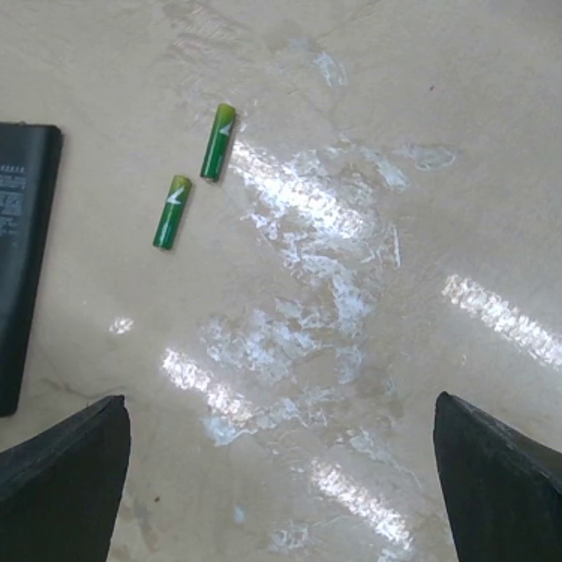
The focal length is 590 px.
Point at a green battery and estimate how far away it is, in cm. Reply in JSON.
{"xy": [224, 119], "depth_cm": 33.6}
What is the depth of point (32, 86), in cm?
37.9
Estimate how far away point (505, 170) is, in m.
0.300
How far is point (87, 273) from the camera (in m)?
0.361
